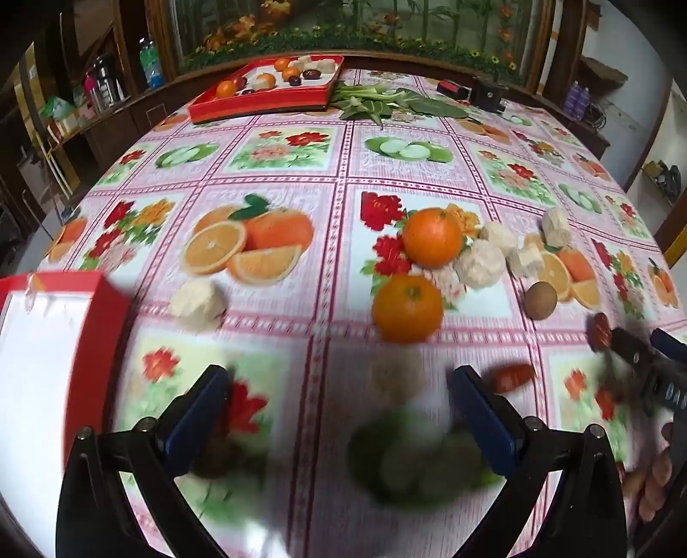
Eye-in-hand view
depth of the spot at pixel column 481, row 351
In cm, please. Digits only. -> 11.8
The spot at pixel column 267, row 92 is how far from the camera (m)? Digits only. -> 0.245
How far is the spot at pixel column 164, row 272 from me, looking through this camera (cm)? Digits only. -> 14.1
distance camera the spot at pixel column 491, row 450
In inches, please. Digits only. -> 2.7
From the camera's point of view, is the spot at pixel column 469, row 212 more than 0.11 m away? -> Yes
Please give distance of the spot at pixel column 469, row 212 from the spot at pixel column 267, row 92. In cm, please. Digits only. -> 26.7
